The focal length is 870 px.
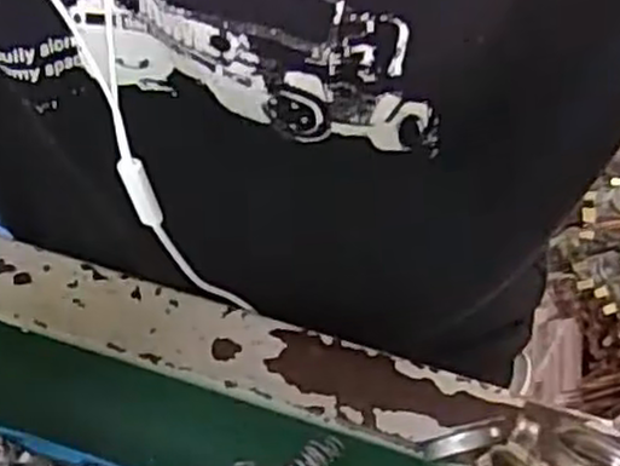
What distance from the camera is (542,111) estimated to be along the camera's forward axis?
0.915 feet

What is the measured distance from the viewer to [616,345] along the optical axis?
76.6 cm

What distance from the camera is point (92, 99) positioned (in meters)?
0.314

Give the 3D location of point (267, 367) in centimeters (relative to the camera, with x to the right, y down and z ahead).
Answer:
(-1.9, 5.8, 37.2)

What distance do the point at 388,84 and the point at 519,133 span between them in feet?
0.163

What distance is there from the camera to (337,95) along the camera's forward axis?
28.3cm

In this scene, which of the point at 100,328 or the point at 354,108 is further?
the point at 100,328

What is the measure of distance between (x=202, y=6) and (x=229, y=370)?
0.167 m

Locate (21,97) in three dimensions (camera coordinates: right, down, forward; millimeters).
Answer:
(-103, -48, 307)

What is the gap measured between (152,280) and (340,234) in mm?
92

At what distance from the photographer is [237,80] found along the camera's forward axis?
0.290 m

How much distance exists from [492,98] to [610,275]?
45.8 cm

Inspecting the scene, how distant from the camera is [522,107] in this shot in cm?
28.0

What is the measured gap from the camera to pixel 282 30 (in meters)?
0.265

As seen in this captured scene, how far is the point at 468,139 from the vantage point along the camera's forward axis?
300mm

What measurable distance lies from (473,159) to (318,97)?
61 millimetres

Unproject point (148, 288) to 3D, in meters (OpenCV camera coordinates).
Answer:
(-0.074, 0.026, 0.392)

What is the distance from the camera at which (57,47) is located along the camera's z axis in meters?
0.297

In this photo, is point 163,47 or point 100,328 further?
point 100,328

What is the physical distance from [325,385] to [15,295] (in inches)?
5.79
